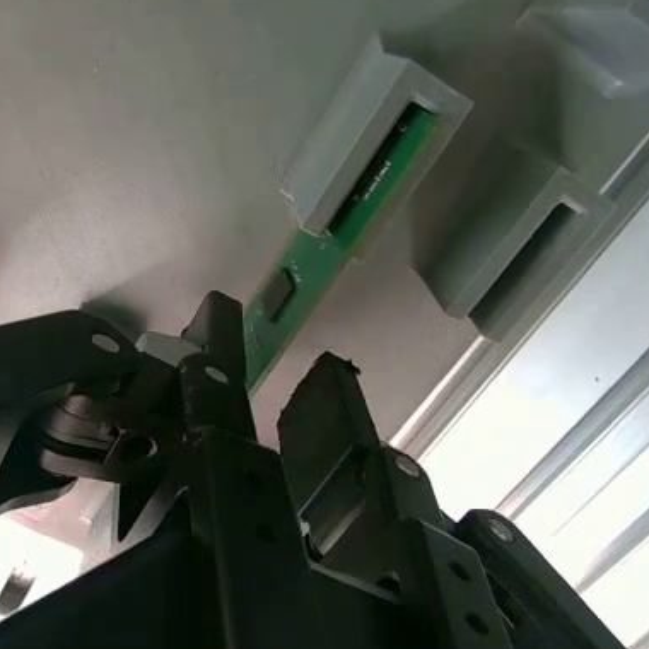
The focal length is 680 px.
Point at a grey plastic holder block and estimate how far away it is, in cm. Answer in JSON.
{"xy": [386, 82], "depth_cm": 12.3}
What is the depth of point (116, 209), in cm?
15.5
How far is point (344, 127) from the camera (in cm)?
13.5
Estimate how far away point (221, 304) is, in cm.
14.7
